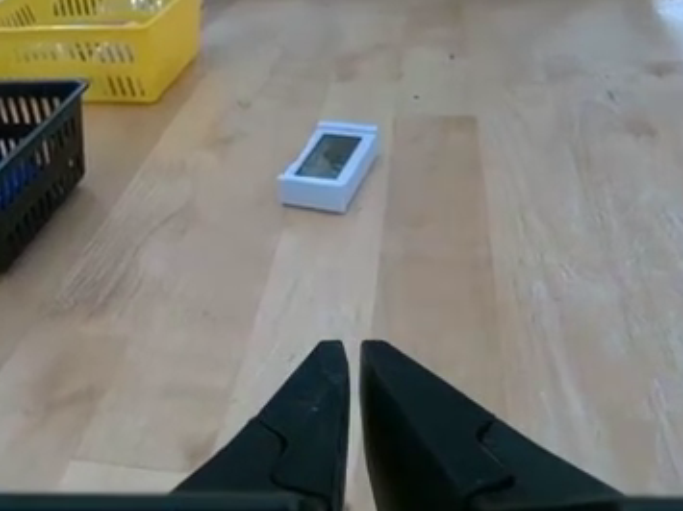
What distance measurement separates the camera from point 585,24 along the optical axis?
1.587 feet

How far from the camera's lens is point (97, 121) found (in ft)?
1.310

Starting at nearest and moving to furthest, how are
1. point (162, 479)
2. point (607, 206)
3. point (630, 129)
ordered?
point (162, 479) → point (607, 206) → point (630, 129)

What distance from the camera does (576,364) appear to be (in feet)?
0.743

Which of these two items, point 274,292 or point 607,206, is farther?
point 607,206

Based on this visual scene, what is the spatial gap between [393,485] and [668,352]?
18.1 centimetres

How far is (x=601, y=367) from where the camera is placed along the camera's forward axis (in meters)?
0.225

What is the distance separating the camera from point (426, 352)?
23.2 centimetres

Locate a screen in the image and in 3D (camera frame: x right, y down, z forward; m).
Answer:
(329, 168), at (-0.006, -0.044, 0.314)

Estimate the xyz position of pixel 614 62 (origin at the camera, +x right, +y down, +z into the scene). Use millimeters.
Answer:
(180, -128, 427)

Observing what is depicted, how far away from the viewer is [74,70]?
1.324ft

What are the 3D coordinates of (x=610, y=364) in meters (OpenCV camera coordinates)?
(0.094, 0.038, 0.226)

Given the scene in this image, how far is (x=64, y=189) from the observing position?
31.6 cm

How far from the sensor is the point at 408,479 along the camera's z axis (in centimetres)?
7.7

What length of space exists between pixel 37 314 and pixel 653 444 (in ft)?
0.771

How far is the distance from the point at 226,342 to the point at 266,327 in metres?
0.017

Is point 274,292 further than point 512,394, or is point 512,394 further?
point 274,292

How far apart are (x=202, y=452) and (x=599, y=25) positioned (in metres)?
0.434
